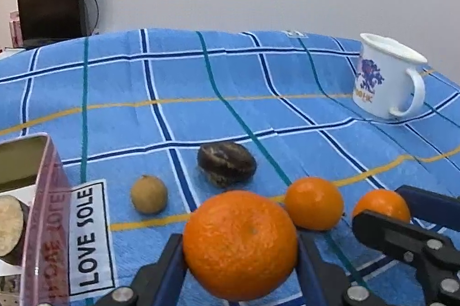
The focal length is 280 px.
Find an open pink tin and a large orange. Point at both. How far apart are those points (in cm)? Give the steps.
Open pink tin: at (54, 223), depth ≈ 13.8 cm
Large orange: at (242, 243), depth ≈ 9.6 cm
Difference in the image plane ≈ 11.1 cm
Depth difference = 13.8 − 9.6 = 4.2 cm
Total distance = √(difference in the image plane² + depth difference²) = √(11.1² + 4.2²) = 11.9 cm
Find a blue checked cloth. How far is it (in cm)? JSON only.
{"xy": [203, 95], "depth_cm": 31.2}
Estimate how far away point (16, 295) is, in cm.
11.3
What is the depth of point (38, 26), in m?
1.37
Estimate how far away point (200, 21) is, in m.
1.24
